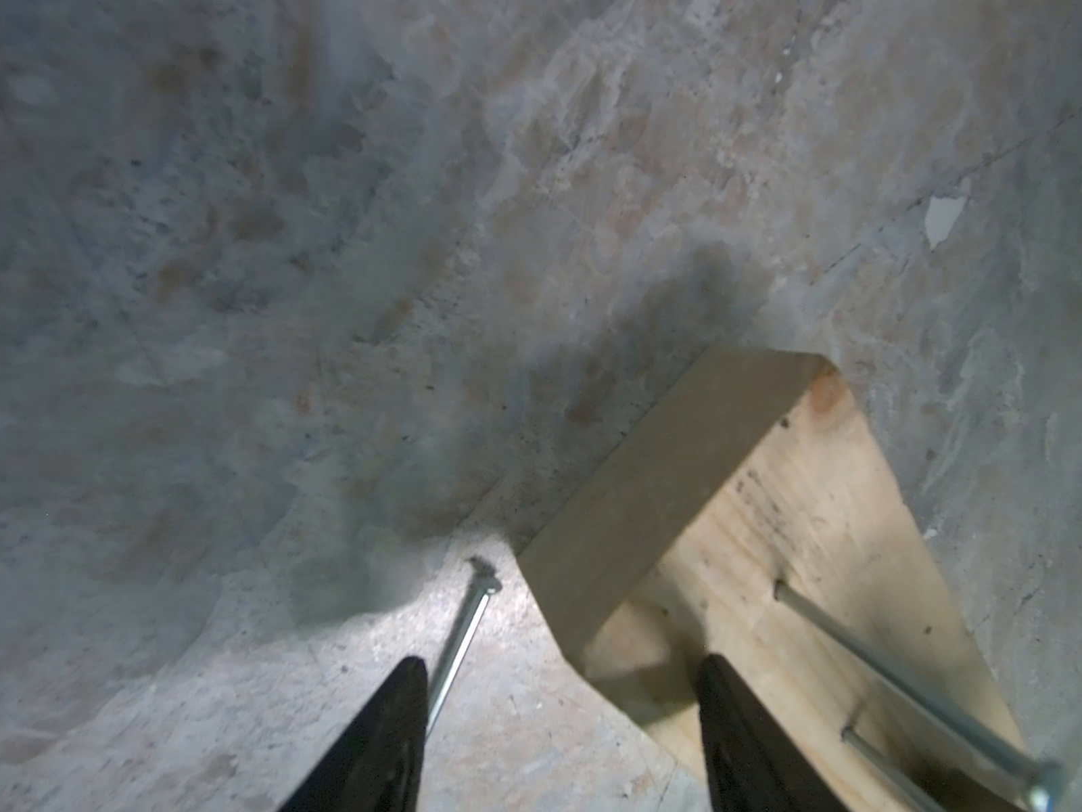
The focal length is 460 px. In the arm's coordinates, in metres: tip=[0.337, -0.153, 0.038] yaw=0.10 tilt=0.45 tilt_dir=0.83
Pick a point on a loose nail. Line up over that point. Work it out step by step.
Loose nail: at (456, 643)
Spot straight below the gripper: (523, 595)
Error right in the image ≈ -0.018 m
Error up in the image ≈ -0.009 m
Image right, in the arm's axes = (cos(yaw), sin(yaw)) = (cos(0.10), sin(0.10)) = (0.995, 0.100)
Image up, in the arm's axes = (-sin(yaw), cos(yaw)) = (-0.100, 0.995)
Move = error right × image right + error up × image up = -0.018 × (0.995, 0.100) + (-0.009) × (-0.100, 0.995) = (-0.017, -0.011) m
Goal = tip + move = (0.337, -0.153) + (-0.017, -0.011) = (0.320, -0.164) m
Distance to move = √((-0.017)² + (-0.011)²) = 0.02025 m
Lined up to begin with (within 0.02 m)? 0.02025 ≥ 0.02, so no
